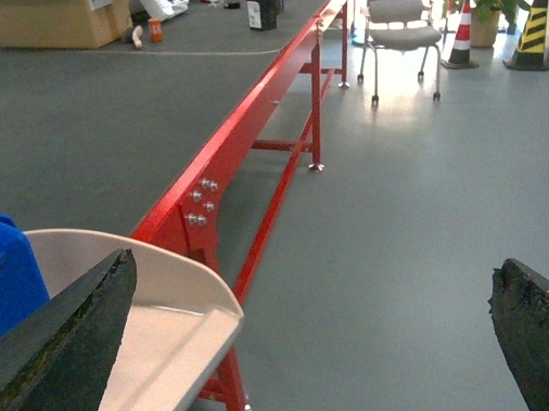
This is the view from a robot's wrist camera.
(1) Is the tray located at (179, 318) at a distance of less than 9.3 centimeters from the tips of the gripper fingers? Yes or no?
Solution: no
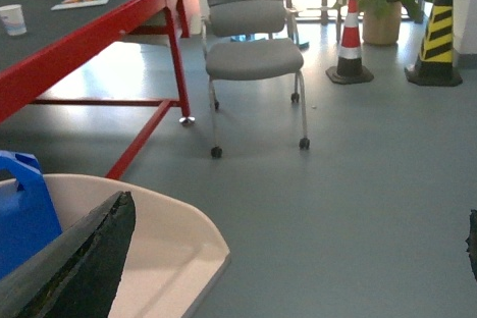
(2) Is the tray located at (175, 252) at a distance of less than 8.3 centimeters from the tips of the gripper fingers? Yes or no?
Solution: no
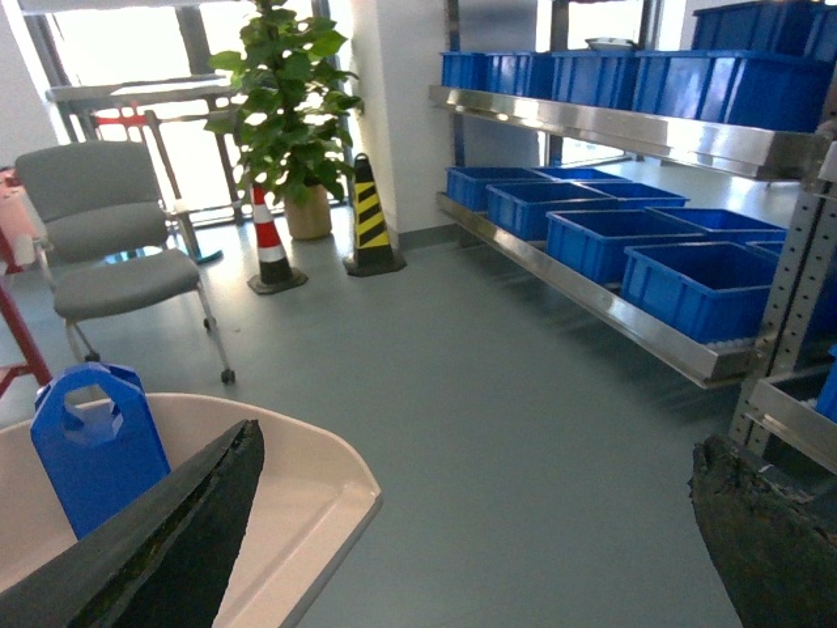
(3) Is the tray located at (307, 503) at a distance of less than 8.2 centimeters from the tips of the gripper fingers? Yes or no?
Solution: no
